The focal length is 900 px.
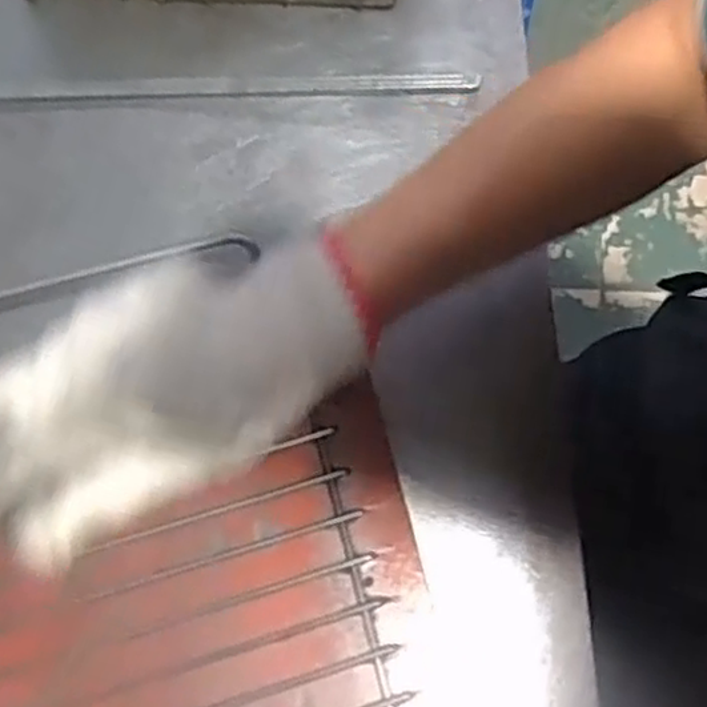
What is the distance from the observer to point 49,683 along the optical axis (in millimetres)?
427

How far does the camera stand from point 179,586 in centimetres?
43.4

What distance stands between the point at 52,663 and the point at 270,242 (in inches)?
8.53

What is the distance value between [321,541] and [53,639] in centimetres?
12.4

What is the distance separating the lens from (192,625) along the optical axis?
43.0 cm

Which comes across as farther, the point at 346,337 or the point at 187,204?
the point at 187,204

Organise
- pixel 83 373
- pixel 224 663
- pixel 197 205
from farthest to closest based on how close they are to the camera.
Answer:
pixel 197 205, pixel 224 663, pixel 83 373

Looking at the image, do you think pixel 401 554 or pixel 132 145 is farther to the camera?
pixel 132 145

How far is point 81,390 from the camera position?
31.9cm

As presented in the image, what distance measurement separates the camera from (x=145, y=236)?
0.474 m

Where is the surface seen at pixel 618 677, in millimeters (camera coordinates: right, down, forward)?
(148, 176, 513)

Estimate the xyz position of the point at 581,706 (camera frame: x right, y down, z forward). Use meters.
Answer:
(0.107, 0.161, 0.432)

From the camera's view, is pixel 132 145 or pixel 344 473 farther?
pixel 132 145

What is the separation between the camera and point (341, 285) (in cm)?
35.0

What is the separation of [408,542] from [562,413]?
0.144 metres

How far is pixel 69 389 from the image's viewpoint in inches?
12.57

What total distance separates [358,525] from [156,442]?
5.51 inches

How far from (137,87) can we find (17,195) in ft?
0.287

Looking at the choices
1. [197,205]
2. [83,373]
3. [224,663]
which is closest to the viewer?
[83,373]

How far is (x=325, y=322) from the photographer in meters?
0.347

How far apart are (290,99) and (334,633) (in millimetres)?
279

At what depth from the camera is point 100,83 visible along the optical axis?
502mm

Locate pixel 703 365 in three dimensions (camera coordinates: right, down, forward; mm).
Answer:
(207, 6, 518)
